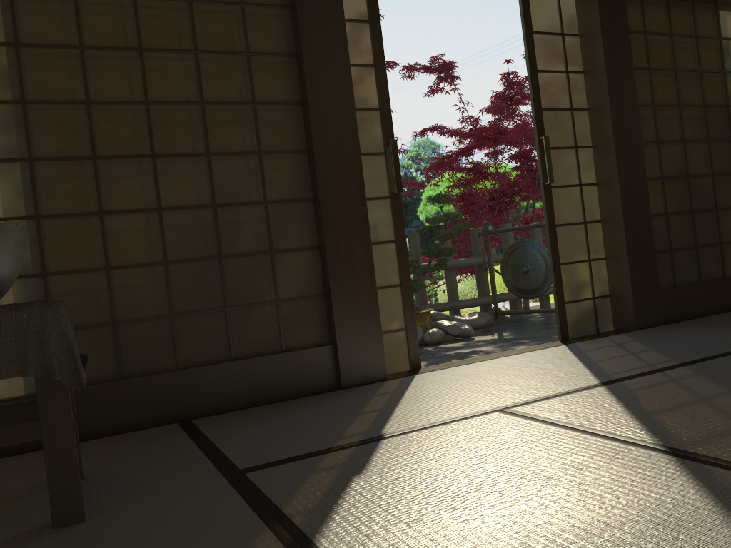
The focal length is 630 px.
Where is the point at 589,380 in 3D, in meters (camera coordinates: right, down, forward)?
(0.95, 0.45, 2.67)

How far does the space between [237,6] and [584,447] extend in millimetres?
2598

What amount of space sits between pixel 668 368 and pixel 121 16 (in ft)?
9.56

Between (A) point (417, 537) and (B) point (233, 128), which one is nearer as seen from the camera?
(A) point (417, 537)

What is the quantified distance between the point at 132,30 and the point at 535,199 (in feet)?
20.1

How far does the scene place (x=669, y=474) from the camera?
1.51 meters

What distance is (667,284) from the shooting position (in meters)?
4.31

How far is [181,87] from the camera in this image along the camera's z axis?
3018mm

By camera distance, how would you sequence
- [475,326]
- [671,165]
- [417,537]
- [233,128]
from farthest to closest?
[475,326] > [671,165] > [233,128] > [417,537]

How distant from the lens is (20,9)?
2748 millimetres

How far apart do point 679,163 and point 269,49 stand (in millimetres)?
2960

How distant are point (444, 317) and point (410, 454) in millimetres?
4181

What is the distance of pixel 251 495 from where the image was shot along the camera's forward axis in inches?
67.7

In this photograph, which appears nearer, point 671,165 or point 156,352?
point 156,352

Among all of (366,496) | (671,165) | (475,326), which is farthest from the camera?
(475,326)

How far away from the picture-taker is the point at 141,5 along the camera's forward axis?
296cm

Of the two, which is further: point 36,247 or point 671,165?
point 671,165

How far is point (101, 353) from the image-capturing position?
2.82m

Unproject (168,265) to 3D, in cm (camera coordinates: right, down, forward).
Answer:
(-92, -4, 296)

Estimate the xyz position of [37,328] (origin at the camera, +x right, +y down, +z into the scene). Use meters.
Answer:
(-0.84, 0.14, 1.63)

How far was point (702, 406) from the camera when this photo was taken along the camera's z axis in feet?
6.80

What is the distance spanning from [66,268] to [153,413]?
745mm

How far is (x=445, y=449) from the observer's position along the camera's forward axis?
1.93 meters
